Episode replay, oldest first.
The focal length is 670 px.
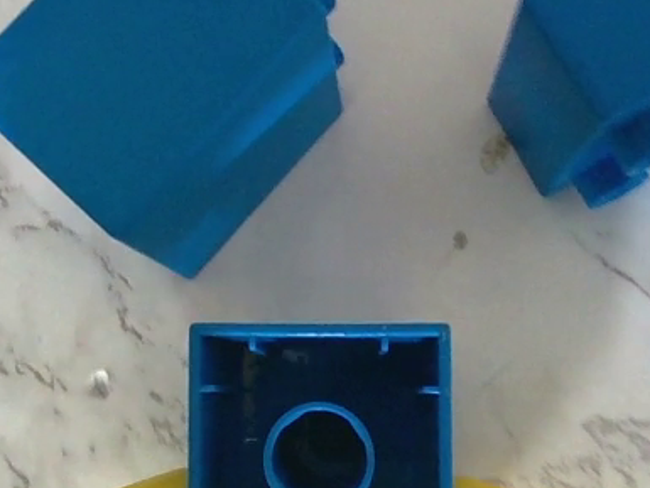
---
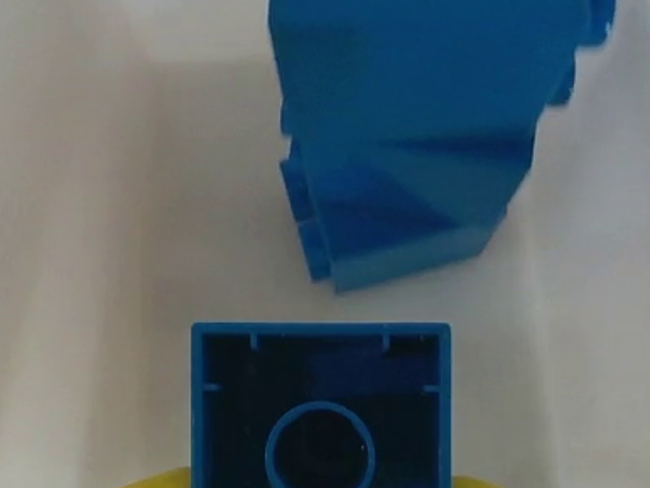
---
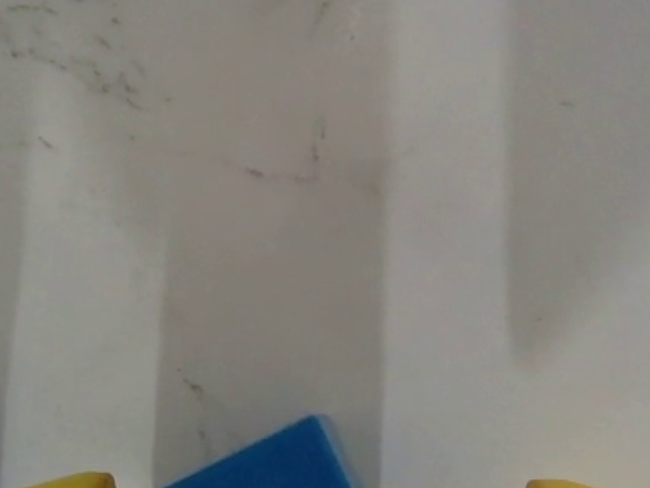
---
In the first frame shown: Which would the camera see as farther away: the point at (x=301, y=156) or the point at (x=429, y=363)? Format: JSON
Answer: {"estimate": "point at (x=301, y=156)"}
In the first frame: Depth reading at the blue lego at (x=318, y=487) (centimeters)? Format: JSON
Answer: {"estimate_cm": 8.2}
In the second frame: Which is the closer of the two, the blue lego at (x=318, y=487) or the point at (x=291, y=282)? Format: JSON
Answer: {"estimate": "blue lego at (x=318, y=487)"}
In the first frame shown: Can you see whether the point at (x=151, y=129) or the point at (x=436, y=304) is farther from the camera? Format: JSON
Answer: {"estimate": "point at (x=436, y=304)"}
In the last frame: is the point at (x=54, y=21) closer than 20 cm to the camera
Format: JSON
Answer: {"estimate": true}
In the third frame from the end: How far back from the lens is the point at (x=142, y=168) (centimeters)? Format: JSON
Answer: {"estimate_cm": 7.9}
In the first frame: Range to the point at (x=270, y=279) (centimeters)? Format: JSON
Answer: {"estimate_cm": 10.7}
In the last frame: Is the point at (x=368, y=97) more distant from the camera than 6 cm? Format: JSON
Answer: {"estimate": true}
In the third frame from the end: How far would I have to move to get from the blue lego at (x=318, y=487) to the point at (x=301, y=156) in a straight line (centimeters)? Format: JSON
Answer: {"estimate_cm": 5.2}
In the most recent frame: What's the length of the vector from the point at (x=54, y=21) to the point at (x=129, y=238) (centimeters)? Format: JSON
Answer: {"estimate_cm": 4.7}
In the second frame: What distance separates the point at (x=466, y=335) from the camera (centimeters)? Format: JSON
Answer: {"estimate_cm": 16.2}
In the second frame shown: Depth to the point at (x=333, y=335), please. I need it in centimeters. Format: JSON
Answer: {"estimate_cm": 8.1}
